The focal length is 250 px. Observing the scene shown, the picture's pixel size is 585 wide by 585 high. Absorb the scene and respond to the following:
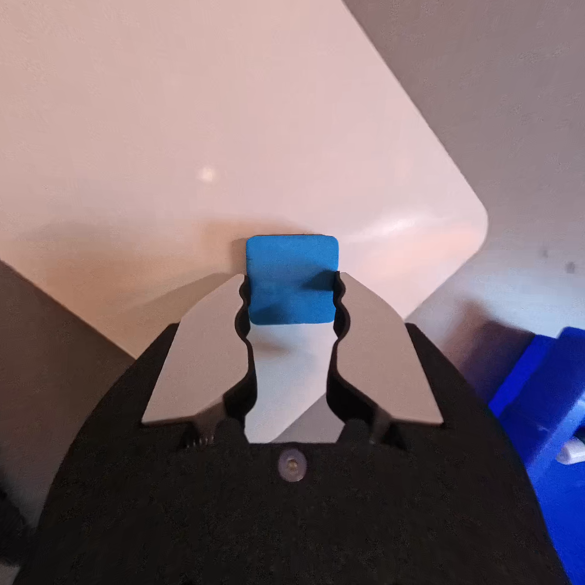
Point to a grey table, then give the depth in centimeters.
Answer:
(506, 95), 15.0 centimeters

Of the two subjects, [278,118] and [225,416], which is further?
[278,118]

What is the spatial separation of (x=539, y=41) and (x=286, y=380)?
10.26 inches

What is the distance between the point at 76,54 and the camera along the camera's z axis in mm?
123

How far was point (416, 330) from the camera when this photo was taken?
89 mm

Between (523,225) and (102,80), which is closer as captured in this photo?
(102,80)

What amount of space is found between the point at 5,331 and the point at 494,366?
12.97 inches

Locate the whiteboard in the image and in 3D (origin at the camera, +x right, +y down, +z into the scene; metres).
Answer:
(221, 126), at (-0.039, -0.092, 0.136)

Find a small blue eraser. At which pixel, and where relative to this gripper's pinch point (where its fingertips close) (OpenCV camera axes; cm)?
[289,278], offset (-0.1, 0.1, -1.1)

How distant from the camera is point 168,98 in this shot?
131 mm

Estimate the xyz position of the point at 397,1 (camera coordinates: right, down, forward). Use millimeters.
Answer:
(58, -159, 134)

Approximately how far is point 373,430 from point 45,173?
195 millimetres

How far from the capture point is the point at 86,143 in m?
0.131

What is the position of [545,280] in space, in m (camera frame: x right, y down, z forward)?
(0.184, -0.009, 0.179)

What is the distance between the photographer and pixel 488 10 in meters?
0.140

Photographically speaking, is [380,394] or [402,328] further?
[402,328]

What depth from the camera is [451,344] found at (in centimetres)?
18.1

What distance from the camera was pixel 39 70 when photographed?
12.2 centimetres

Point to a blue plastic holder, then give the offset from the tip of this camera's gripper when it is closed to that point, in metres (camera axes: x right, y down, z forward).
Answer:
[538, 411], offset (0.150, 0.081, 0.005)

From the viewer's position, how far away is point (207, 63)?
0.426 feet

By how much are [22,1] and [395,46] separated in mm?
188
